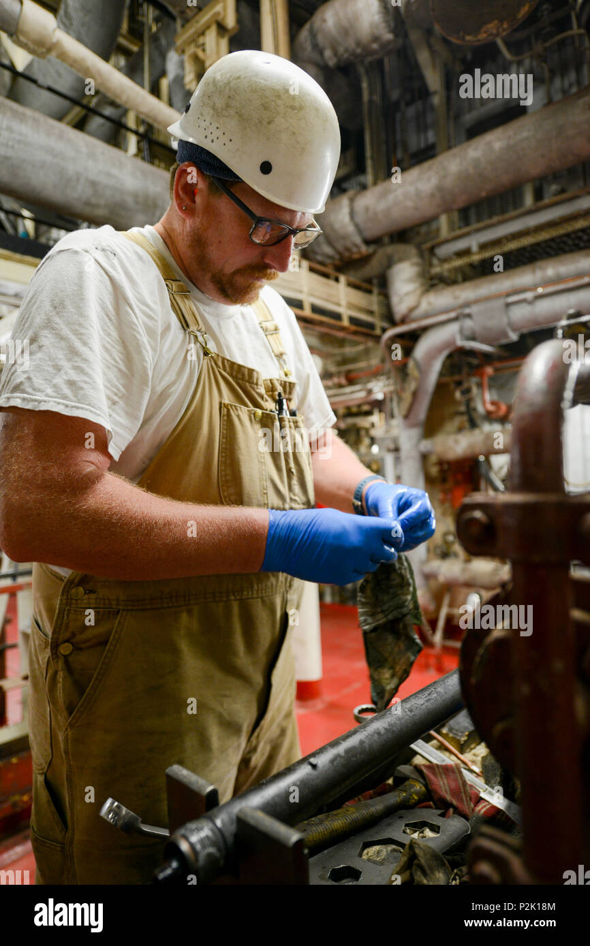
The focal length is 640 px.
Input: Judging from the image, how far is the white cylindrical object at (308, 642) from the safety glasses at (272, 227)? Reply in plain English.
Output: It comes to 2.108 metres.
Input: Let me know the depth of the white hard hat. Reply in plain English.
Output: Maybe 0.914 metres.
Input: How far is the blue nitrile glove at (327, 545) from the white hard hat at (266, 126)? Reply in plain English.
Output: Close to 0.609 metres.
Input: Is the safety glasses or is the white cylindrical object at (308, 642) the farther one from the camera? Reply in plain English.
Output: The white cylindrical object is the more distant one.
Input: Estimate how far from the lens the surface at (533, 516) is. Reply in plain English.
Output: The depth is 0.483 metres.
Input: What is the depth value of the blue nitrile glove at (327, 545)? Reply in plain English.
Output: It's about 0.917 metres away.
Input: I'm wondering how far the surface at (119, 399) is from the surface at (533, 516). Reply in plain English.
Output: Straight line: 0.562 metres.
